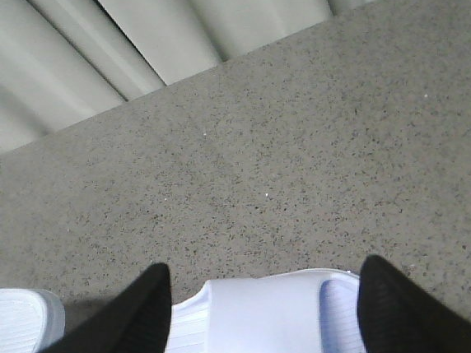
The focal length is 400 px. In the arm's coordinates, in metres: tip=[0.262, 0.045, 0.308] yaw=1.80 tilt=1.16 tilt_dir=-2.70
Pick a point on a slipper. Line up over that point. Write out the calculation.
Slipper: pixel (284, 327)
Spot straight below the gripper: below the image
Error right in the image ≈ -0.058 m
Error up in the image ≈ 0.051 m
Image right, in the arm's axes = (cos(yaw), sin(yaw)) = (cos(1.80), sin(1.80)) = (-0.227, 0.974)
Image up, in the arm's axes = (-sin(yaw), cos(yaw)) = (-0.974, -0.227)
Move = error right · image right + error up · image up = -0.058 · (-0.227, 0.974) + 0.051 · (-0.974, -0.227) = (-0.037, -0.068) m
Target = tip + move = (0.262, 0.045) + (-0.037, -0.068) = (0.225, -0.023) m
Length of the move = √((-0.037)² + (-0.068)²) = 0.077 m
Already lined up (within 0.02 m)? 0.077 ≥ 0.02, so no
